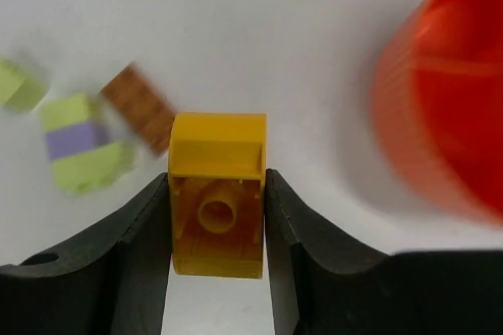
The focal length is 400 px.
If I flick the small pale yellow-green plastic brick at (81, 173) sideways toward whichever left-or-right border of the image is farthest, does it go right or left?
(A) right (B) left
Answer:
A
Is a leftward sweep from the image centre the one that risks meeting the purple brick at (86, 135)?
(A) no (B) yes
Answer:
B
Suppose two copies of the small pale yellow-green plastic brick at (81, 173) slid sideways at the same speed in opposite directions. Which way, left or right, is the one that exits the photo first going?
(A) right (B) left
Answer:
B
